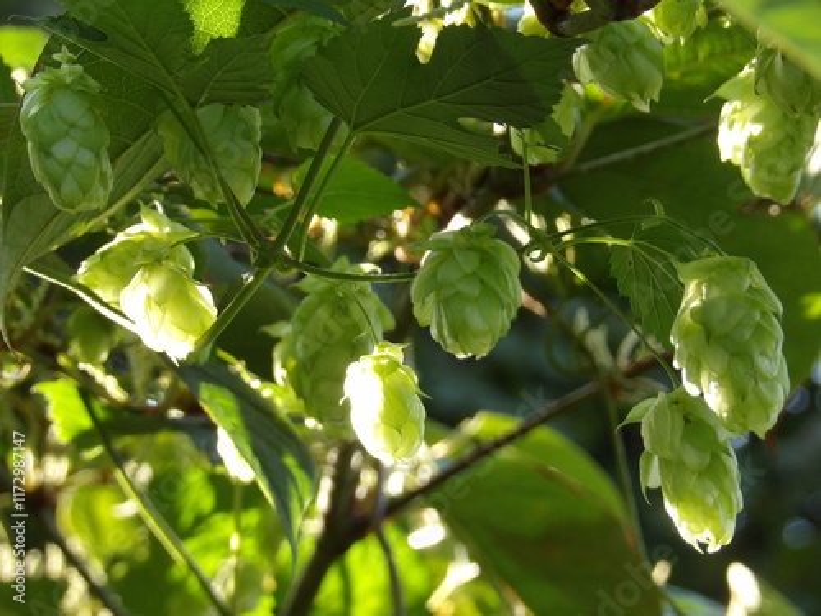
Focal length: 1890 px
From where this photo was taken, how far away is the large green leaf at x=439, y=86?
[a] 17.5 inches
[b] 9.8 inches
a

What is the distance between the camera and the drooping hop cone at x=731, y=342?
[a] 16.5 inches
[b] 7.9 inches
a

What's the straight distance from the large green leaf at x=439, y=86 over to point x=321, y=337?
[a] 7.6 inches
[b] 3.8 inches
b

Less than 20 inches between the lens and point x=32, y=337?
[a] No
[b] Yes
a

